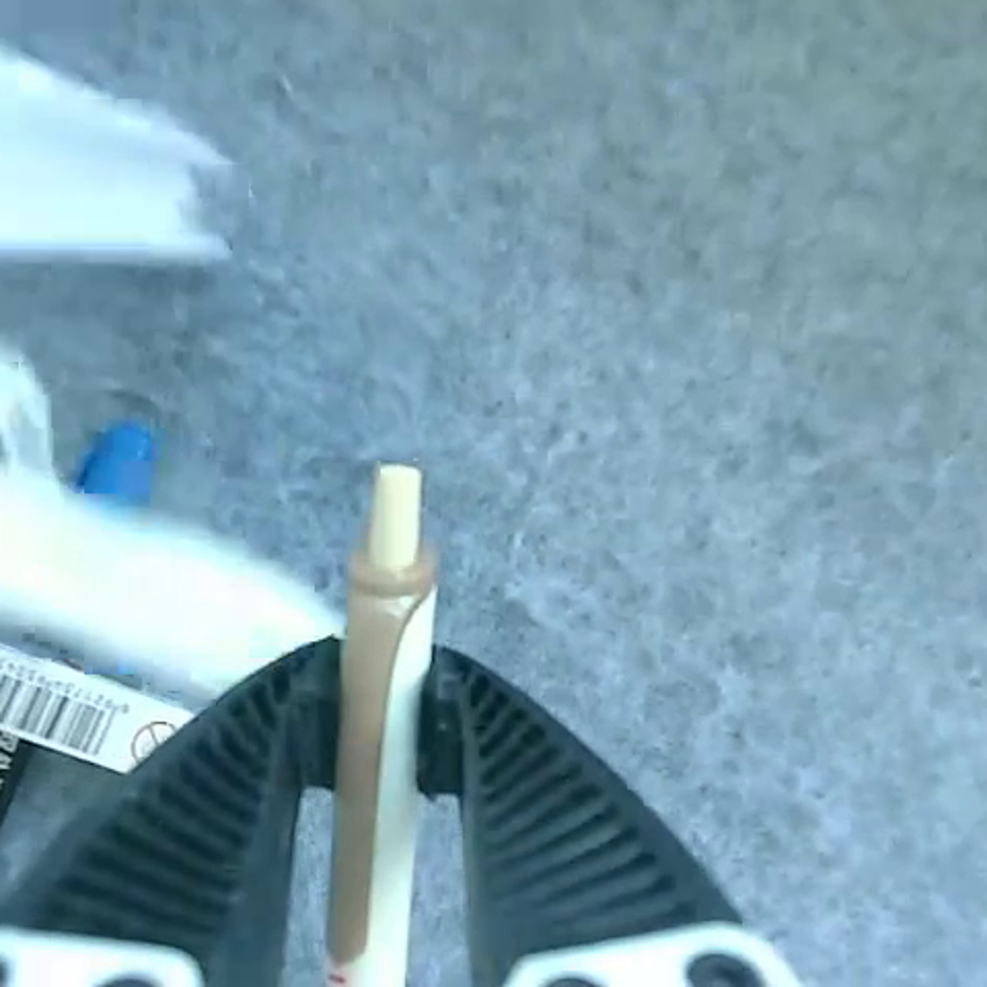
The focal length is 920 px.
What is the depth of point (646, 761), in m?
0.206
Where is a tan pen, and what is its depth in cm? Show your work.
Pixel: (387, 599)
Edge pixels: (339, 723), (415, 729)
Apparent size = sqrt((415 - 339)^2 + (729 - 723)^2) = 76 px
Physical size ≈ 1.0 cm
Depth = focal length * physical size / apparent size = 920 * 1.0 / 76 = 12.1 cm
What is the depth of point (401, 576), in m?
0.118
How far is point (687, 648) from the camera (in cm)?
21.1
